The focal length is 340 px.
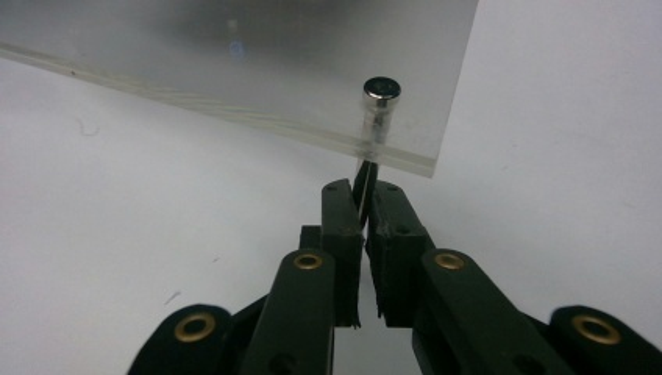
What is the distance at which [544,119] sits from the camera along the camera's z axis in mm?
149

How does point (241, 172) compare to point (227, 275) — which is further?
point (241, 172)

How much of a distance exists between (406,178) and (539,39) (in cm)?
11.6

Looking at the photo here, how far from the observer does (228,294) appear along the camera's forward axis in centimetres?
12.0

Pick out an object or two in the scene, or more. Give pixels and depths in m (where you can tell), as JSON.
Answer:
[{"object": "thin pin", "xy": [367, 172]}, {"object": "capped standoff", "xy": [381, 88], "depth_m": 0.079}]

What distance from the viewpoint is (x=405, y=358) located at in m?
0.106

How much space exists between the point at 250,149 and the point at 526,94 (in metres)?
0.130

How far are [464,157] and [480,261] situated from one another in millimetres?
45

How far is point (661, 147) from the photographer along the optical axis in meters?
0.138

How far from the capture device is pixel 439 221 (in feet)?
0.423

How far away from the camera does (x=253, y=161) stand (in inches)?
5.84

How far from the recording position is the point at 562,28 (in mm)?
177

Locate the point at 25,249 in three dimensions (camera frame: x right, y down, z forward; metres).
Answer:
(-0.122, 0.025, 0.135)

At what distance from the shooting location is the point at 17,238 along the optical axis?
0.137m

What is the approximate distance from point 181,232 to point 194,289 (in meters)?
0.025

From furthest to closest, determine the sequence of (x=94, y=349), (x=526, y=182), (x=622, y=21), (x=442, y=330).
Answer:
(x=622, y=21) > (x=526, y=182) > (x=94, y=349) > (x=442, y=330)

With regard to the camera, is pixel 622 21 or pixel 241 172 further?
pixel 622 21

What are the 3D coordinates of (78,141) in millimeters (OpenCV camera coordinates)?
(-120, -22, 161)
